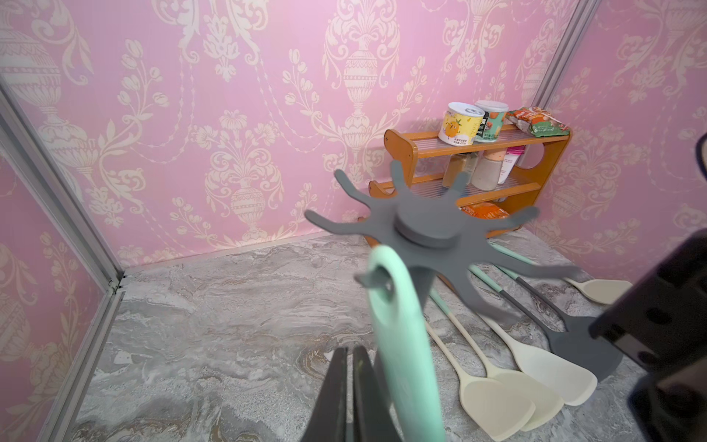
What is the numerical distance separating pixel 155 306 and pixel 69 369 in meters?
0.15

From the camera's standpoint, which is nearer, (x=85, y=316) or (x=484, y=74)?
(x=85, y=316)

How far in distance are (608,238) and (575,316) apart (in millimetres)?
282

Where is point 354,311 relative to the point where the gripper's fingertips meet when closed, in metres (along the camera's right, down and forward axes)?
(0.008, 0.138, 0.438)

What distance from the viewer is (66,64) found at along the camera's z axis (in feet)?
1.28

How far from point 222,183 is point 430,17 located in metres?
0.58

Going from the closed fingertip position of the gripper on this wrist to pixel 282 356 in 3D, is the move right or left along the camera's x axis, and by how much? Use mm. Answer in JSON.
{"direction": "left", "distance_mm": 124}

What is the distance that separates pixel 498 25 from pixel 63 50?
85.3 cm

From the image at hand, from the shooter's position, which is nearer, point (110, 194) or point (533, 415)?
point (533, 415)

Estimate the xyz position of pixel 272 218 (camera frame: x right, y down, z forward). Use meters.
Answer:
(-0.212, 0.004, 0.669)

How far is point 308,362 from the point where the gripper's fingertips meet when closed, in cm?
40.7

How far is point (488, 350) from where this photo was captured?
1.597ft

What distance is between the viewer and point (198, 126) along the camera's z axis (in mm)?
497

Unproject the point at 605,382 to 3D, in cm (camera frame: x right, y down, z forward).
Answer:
(47.1, 28.6, 45.7)

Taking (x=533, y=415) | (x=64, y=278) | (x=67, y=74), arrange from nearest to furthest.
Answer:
1. (x=533, y=415)
2. (x=67, y=74)
3. (x=64, y=278)

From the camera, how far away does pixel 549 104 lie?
29.92 inches

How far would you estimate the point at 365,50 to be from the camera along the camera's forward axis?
0.53 meters

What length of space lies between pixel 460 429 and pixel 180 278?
615 millimetres

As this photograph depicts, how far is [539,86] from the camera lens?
0.75 meters

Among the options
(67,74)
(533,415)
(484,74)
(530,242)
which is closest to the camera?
(533,415)

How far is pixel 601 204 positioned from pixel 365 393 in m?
0.93

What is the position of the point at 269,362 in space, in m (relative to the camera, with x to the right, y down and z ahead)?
(-0.145, 0.242, 0.440)

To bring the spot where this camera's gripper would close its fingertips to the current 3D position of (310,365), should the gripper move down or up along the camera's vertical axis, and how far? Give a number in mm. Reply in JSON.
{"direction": "down", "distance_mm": 197}

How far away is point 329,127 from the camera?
1.940 feet

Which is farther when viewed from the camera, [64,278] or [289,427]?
[64,278]

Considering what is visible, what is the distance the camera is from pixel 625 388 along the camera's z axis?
450 millimetres

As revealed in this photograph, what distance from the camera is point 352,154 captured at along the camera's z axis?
651 millimetres
